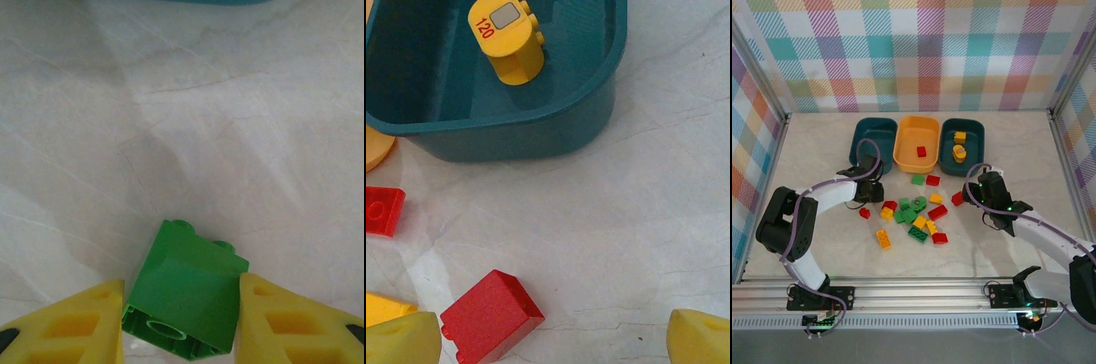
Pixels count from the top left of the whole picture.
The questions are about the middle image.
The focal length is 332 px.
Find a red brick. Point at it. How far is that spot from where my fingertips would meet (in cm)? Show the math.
Where the fingertips would meet: pixel (552, 328), depth: about 9.3 cm
Red brick: pixel (491, 317), depth: about 16.4 cm
Ahead = object depth - fingertip depth = 16.4 - 9.3 = 7.1 cm
Right of the fingertips: about -2.9 cm
Down from the fingertips: about 2.2 cm
Straight-line distance = sqrt(ahead^2 + right^2 + down^2) = sqrt(7.1^2 + (-2.9)^2 + 2.2^2) = 8.0 cm
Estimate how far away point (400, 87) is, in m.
0.228
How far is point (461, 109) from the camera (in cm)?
25.1
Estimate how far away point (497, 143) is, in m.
0.188
